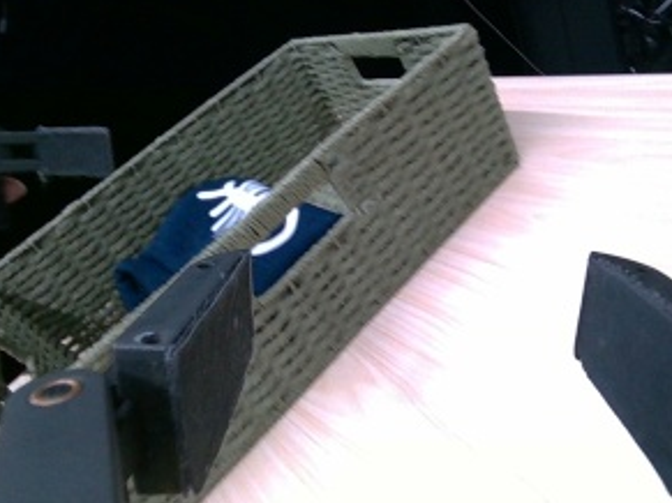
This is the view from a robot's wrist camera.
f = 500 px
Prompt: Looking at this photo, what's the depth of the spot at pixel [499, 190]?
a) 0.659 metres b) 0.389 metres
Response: b) 0.389 metres

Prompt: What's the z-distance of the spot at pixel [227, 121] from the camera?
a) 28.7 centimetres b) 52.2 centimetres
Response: b) 52.2 centimetres

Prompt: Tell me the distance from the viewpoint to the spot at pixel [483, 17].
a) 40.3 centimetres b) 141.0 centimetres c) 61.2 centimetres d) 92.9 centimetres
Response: b) 141.0 centimetres

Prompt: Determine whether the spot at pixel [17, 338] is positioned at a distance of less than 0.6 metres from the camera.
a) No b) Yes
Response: b) Yes

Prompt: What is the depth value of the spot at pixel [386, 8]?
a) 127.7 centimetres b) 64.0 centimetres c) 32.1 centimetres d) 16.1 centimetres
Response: a) 127.7 centimetres

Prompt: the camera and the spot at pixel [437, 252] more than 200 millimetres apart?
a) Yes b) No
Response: a) Yes

